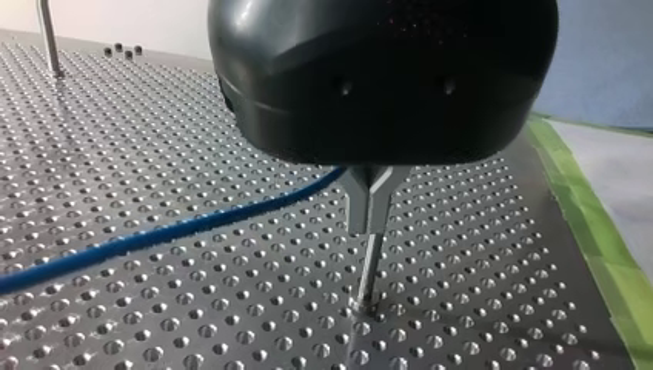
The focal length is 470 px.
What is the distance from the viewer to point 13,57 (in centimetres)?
58.3

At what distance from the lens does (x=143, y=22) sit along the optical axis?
0.92 m

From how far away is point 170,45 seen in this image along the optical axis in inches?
36.95

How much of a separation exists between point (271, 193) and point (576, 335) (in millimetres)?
231

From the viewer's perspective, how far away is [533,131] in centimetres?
57.9

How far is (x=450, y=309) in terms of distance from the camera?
28.5cm

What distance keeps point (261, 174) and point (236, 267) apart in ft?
0.41

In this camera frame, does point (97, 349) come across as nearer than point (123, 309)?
Yes

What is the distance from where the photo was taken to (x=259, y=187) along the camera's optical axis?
380 millimetres

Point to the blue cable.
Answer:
(156, 235)

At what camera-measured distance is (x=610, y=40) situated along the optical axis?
70.5 cm

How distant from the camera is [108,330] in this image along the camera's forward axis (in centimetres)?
24.1

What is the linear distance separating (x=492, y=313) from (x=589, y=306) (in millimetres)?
70

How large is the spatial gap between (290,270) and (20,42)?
23.31 inches

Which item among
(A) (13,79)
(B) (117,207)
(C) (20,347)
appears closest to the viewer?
(C) (20,347)

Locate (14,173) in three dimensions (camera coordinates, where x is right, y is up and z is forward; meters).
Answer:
(-0.240, 0.020, 0.355)

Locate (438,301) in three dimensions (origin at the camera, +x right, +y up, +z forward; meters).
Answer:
(0.065, -0.062, 0.286)

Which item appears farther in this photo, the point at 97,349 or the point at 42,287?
the point at 42,287
